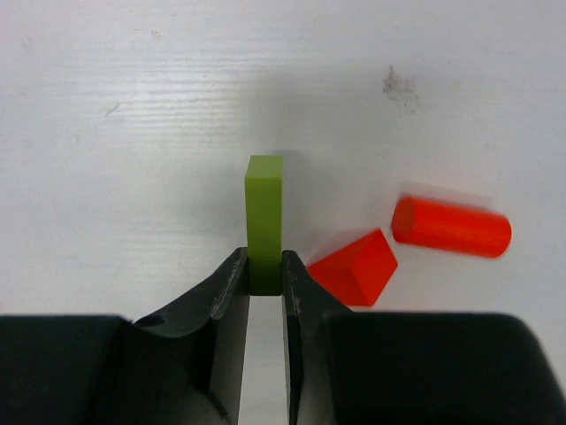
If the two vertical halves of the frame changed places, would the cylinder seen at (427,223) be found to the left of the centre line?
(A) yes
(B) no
(A)

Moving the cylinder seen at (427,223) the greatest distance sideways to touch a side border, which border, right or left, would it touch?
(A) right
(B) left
(B)

